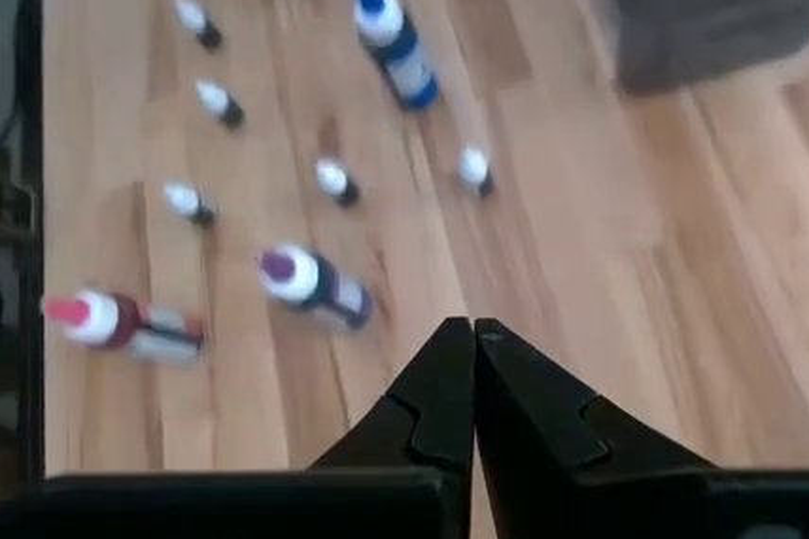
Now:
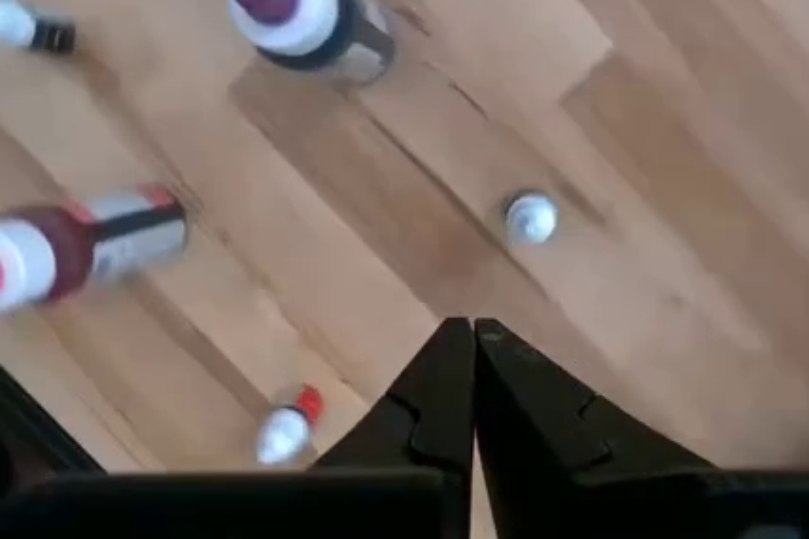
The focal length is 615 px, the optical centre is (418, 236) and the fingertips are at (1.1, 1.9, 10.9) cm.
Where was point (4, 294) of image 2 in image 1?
[77, 331]
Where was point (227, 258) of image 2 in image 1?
[205, 385]
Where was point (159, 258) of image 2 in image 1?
[171, 362]
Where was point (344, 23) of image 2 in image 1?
[318, 297]
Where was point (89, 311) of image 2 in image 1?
[112, 368]
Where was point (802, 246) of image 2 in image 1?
out of view
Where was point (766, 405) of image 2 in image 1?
out of view
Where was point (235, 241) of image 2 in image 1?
[216, 377]
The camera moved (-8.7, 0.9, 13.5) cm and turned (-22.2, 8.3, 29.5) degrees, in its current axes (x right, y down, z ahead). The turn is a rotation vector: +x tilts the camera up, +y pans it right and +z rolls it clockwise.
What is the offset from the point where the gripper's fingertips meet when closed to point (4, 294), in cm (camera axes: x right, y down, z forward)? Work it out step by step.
Same point in image 1: (77, 331)
Lens distortion: small
Corrected for the turn = (77, 331) rotated by (22.2, -8.3, -29.5) degrees = (7, 287)
Shift in y = 287 - 294 = -7 px, too small to triangulate
Estimated depth ≈ 18.6 cm
Right of the camera ≈ -12.7 cm
Down from the camera ≈ 1.8 cm
From the fingertips = (right, down, depth) - fingertips = (-12.7, 1.8, 18.6) - (1.1, 1.9, 10.9) = (-13.8, -0.1, 7.7) cm
Between the fingers? no
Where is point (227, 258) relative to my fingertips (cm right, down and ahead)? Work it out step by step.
Same point in image 1: (205, 385)
Lens distortion: small
Corrected for the turn = (205, 385) rotated by (22.2, -8.3, -29.5) degrees = (160, 264)
Shift in x = 160 - 227 = -67 px
Pixels from centre = 160 - 418 = -258 px
Depth = (focal length * move right - pixels from centre * move ahead) / shift = (615 * (-8.7) - (-258) * 13.5) / (-67) = (-5350.5 - (-3483)) / (-67) = -1867.5 / (-67) = 27.9 cm
Right of the camera = (x - centre x) * depth / focal length = (227 - 418) * 27.9 / 615 = -8.7 cm
Down from the camera = (y - centre y) * depth / focal length = (258 - 236) * 27.9 / 615 = 1.0 cm
From the fingertips = (right, down, depth) - fingertips = (-8.7, 1.0, 27.9) - (1.1, 1.9, 10.9) = (-9.8, -0.9, 17.0) cm
Between the fingers? no
